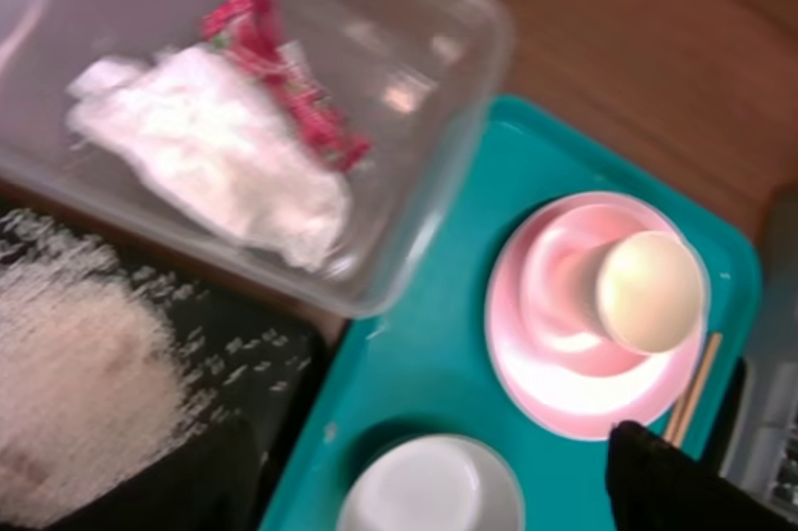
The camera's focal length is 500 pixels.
Q1. Does the robot need to move its hand up or down, as its camera sees things, to point at the red snack wrapper located at (241, 26)? Return JSON.
A1. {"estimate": "up"}

Q2. Would the red snack wrapper located at (241, 26) remain out ahead of the end effector after it moves 10 centimetres forward? Return JSON.
A2. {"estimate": true}

Q3. How far ahead of the fingertips is the teal tray located at (411, 384), measured along the gripper's pointing direction (centimetres)? Round it. Return JSON.
A3. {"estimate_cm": 21}

